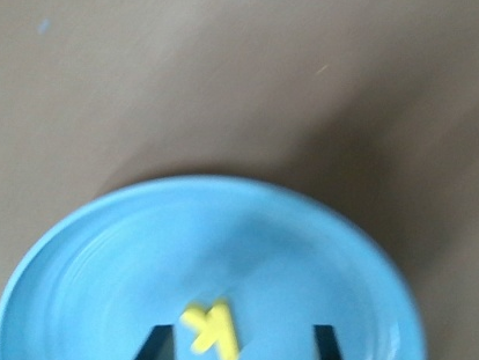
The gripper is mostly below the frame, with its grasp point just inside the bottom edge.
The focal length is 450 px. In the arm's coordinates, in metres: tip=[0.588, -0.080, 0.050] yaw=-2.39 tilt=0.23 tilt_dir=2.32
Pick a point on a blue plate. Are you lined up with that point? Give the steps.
Blue plate: at (160, 245)
Where the gripper would land: (248, 277)
Error right in the image ≈ -0.040 m
Error up in the image ≈ 0.017 m
Image right, in the arm's axes = (cos(yaw), sin(yaw)) = (cos(-2.39), sin(-2.39)) = (-0.731, -0.683)
Image up, in the arm's axes = (-sin(yaw), cos(yaw)) = (0.683, -0.731)
Move = error right * image right + error up * image up = -0.040 * (-0.731, -0.683) + 0.017 * (0.683, -0.731) = (0.041, 0.015) m
New position = tip + move = (0.588, -0.080) + (0.041, 0.015) = (0.629, -0.065) m
Length of the move = sqrt(0.041^2 + 0.015^2) = 0.044 m
Lined up (within 0.02 m)? 0.044 >= 0.02, so no
